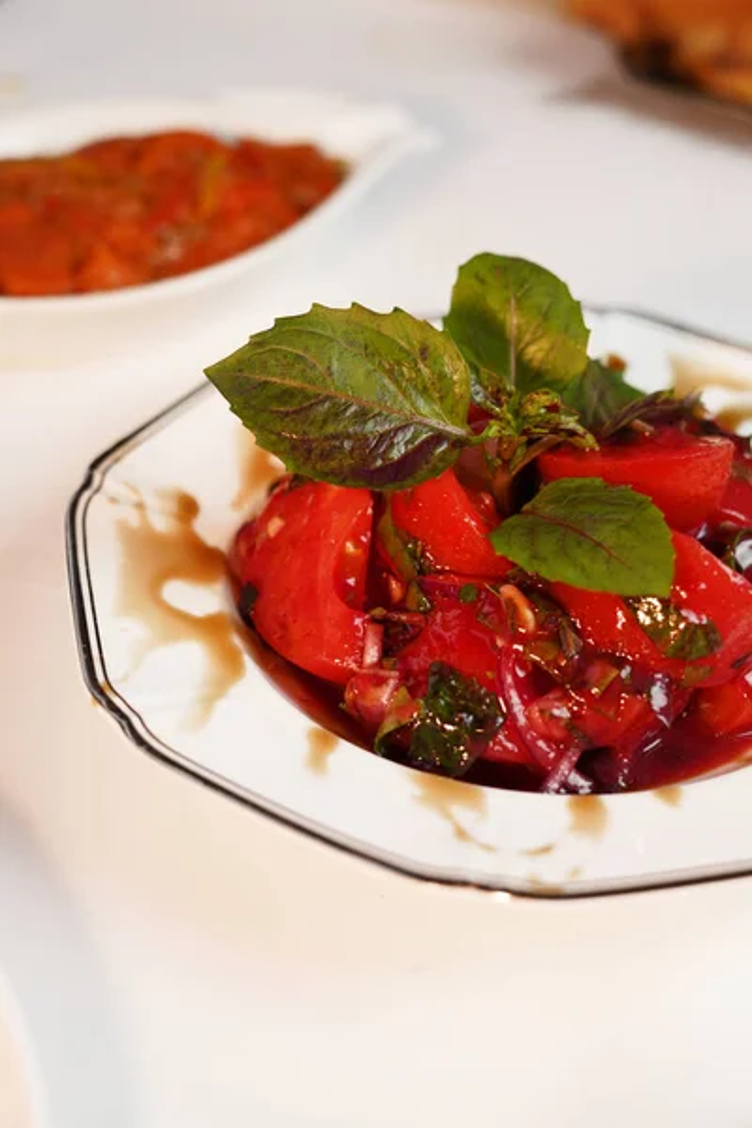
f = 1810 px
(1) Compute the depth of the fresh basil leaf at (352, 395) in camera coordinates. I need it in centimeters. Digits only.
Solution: 36.7
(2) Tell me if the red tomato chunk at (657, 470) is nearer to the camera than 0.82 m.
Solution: yes
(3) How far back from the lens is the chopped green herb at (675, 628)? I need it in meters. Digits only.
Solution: 0.365
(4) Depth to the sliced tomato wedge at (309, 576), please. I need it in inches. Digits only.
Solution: 15.3
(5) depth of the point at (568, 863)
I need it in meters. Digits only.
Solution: 0.335
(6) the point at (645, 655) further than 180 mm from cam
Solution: yes
